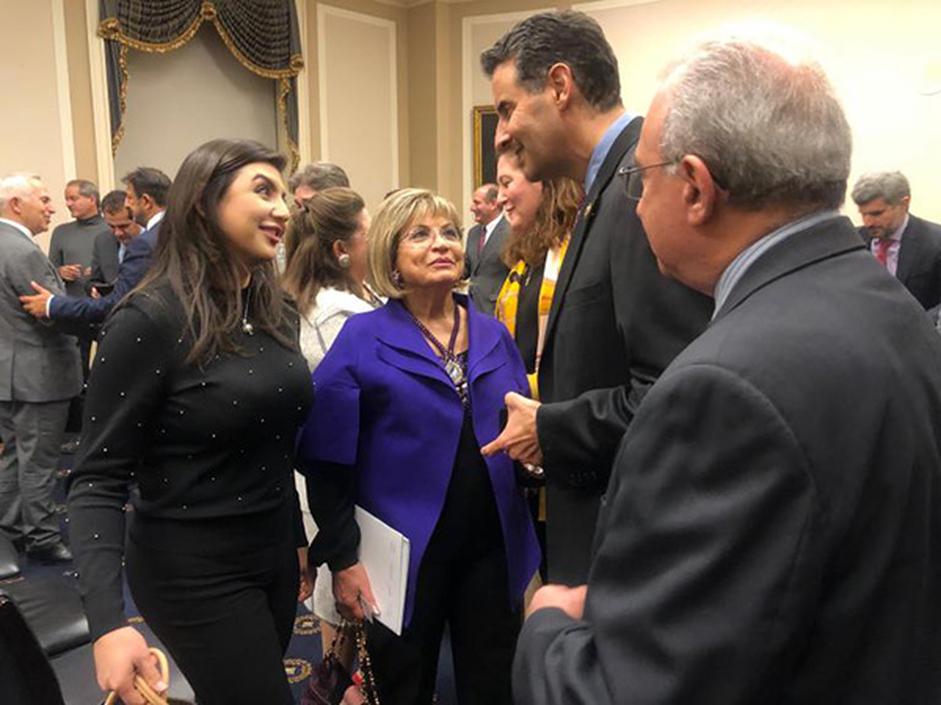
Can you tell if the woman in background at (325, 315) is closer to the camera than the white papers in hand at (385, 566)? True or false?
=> False
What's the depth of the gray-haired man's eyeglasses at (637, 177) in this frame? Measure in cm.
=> ~197.8 cm
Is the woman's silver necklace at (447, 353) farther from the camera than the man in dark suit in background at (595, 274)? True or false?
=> True
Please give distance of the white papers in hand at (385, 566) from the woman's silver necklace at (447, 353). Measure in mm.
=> ~501 mm
